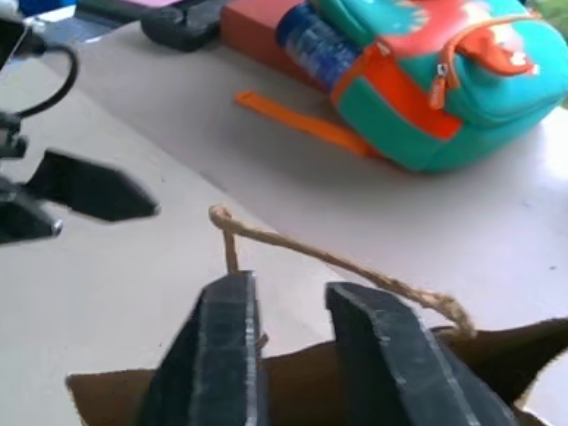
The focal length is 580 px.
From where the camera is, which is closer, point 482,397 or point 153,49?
point 482,397

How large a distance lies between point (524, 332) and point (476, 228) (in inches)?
11.05

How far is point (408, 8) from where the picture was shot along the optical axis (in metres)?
0.56

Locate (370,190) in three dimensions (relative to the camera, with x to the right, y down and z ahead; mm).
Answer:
(72, -19, 494)

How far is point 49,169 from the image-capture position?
0.28 meters

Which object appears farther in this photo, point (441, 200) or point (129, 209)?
point (441, 200)

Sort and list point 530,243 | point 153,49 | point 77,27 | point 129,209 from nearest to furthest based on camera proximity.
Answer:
point 129,209 → point 530,243 → point 153,49 → point 77,27

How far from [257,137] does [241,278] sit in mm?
469

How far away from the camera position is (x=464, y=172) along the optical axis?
1.748 ft

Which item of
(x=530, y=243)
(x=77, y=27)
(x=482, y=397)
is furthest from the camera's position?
(x=77, y=27)

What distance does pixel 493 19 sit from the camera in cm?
54.2

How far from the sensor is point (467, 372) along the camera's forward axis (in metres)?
0.07

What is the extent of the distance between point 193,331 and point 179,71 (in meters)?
0.61

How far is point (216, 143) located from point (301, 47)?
13.1 centimetres

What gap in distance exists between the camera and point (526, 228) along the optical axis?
47.3 centimetres

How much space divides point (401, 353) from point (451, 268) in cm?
37.1

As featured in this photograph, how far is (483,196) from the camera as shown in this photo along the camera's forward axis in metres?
0.50

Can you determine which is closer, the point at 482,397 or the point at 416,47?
the point at 482,397

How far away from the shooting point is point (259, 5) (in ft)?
2.33

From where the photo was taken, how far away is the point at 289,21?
585 mm

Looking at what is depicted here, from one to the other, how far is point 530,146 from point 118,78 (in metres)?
0.43

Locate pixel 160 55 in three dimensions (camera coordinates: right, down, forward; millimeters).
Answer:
(-146, -186, 680)

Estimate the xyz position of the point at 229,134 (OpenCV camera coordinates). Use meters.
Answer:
(-0.052, -0.074, 0.551)
